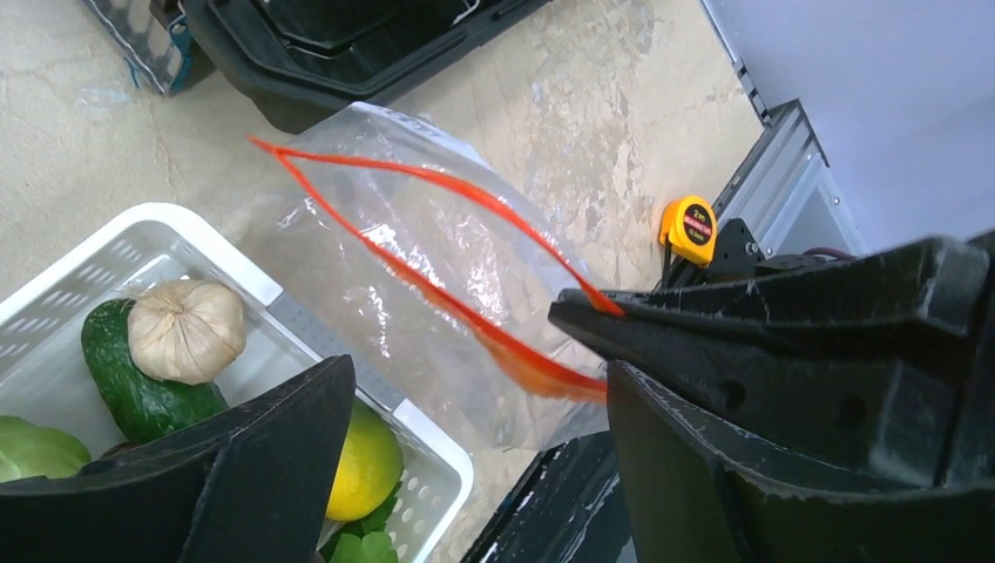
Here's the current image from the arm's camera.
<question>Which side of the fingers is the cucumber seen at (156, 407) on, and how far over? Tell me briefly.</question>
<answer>From here, 155 mm left.</answer>
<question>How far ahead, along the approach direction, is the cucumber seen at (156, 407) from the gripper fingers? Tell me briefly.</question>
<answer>Roughly 33 mm ahead of the tips.</answer>
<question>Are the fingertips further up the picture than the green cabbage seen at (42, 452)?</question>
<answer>Yes.</answer>
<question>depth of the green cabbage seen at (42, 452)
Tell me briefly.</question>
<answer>Roughly 185 mm from the viewpoint.</answer>
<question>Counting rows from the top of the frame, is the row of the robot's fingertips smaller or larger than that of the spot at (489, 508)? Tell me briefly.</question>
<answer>The row number is smaller for the robot's fingertips.</answer>
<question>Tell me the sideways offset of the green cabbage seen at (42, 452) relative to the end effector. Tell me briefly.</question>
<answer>Roughly 162 mm left.</answer>
